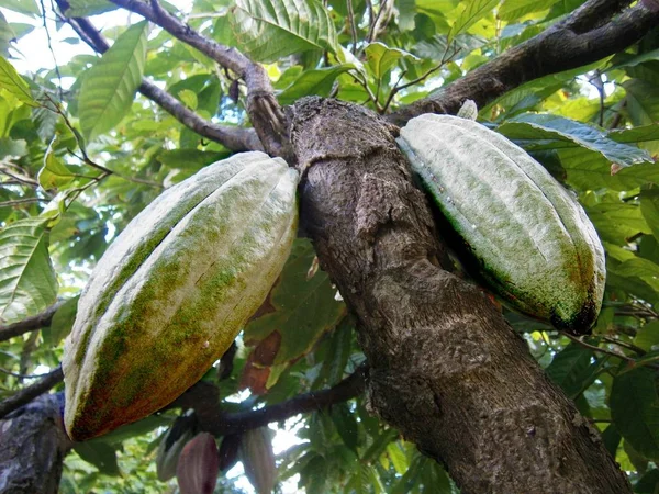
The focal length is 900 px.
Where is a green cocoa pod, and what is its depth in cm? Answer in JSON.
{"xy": [177, 291], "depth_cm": 53.8}
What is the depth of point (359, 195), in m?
0.613
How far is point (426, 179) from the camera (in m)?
0.635
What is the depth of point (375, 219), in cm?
59.0
